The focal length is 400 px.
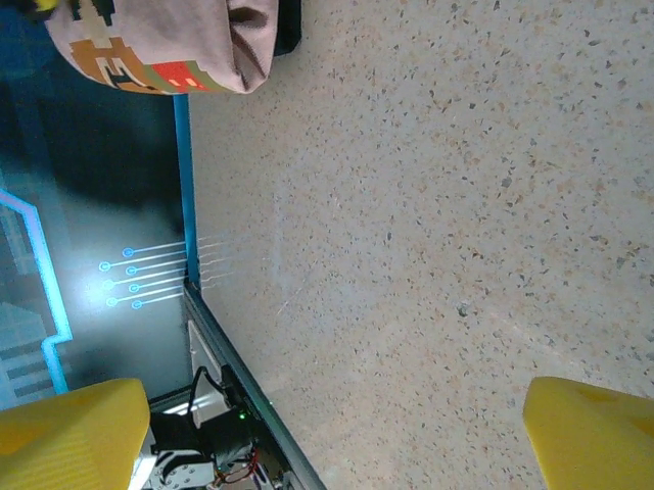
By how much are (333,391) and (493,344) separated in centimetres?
18.4

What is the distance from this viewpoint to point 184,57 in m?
0.262

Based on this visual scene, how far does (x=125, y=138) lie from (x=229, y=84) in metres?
0.419

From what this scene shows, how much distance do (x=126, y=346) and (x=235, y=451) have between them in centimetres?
35.6

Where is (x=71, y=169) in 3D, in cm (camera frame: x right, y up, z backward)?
(-37.3, 11.5, -57.3)

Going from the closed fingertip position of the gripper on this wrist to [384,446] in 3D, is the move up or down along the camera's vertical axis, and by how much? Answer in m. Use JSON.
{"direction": "down", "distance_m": 0.114}

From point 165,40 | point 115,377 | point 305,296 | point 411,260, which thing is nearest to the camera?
point 411,260

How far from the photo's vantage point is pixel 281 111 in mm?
326

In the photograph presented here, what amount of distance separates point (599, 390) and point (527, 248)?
10.3 centimetres

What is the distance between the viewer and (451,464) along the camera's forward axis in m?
0.242

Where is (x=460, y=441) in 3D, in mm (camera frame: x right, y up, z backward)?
(77, -112, -231)

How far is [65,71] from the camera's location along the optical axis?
1.711 feet

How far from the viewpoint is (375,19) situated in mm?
221

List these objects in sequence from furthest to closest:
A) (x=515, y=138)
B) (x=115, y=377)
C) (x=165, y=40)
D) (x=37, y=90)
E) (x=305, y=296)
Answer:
(x=115, y=377) → (x=37, y=90) → (x=305, y=296) → (x=165, y=40) → (x=515, y=138)

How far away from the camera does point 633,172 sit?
13.7 cm

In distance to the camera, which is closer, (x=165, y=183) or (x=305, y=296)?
(x=305, y=296)

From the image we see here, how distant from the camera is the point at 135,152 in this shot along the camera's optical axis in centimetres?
61.1

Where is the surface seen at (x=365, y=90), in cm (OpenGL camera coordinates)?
(2.2, 9.5, -23.9)

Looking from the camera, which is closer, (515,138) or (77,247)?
(515,138)

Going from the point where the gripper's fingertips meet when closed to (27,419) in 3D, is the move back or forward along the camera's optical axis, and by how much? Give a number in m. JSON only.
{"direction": "back", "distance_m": 0.021}

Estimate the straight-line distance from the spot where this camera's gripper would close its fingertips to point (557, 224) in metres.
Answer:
0.123

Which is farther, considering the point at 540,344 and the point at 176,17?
the point at 176,17

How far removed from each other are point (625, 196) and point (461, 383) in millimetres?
128

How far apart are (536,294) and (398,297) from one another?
92mm

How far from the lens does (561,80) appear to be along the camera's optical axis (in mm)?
150

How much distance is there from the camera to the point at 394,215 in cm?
24.0

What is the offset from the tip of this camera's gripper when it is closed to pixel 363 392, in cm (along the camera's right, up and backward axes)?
(2.5, -7.6, -21.5)
